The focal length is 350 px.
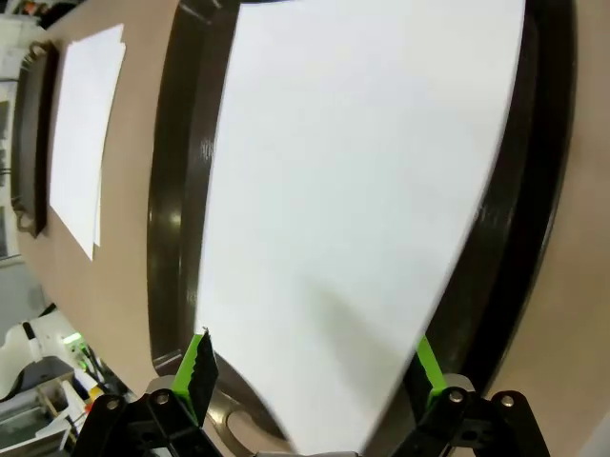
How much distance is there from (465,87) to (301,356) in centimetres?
21.4

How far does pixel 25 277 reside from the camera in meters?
3.399

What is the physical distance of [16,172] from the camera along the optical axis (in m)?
0.636

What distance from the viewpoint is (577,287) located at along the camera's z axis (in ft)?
0.494

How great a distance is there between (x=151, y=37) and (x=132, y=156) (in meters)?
0.134

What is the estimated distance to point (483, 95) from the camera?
0.158 metres

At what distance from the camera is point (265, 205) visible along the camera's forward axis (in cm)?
24.4

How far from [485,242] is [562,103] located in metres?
0.087

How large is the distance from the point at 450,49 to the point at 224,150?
17.6cm

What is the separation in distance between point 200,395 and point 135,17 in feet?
1.349

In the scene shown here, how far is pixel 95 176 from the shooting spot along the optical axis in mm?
393

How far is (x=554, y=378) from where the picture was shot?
162 mm

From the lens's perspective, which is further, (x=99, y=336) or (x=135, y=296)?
(x=99, y=336)

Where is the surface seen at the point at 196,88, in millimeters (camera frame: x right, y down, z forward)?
(-93, -128, 261)

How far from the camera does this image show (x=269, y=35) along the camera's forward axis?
0.712 ft

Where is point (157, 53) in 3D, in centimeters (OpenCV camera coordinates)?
(-15.4, -19.1, 29.5)

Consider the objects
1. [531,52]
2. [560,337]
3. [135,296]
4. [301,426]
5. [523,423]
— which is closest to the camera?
[523,423]

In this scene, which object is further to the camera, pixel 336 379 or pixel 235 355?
pixel 235 355

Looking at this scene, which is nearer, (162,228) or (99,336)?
(162,228)

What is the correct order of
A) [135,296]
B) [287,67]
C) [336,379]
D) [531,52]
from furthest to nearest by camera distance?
1. [135,296]
2. [336,379]
3. [287,67]
4. [531,52]

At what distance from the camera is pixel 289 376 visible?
0.856ft

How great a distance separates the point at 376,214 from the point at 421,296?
0.056 metres

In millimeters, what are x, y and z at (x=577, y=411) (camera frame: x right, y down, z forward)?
(177, 113, 154)
